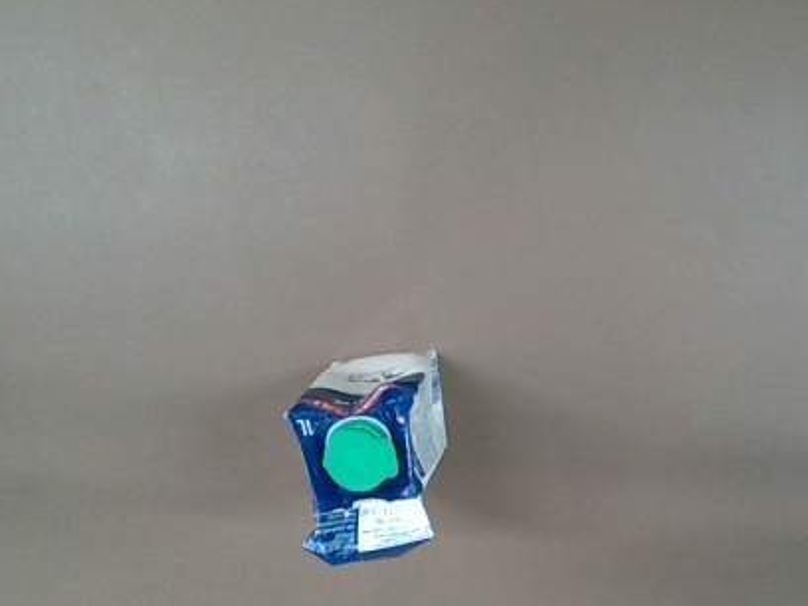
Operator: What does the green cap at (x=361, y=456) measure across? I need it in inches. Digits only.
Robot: 1.3
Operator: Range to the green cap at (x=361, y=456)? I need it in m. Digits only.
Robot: 0.346
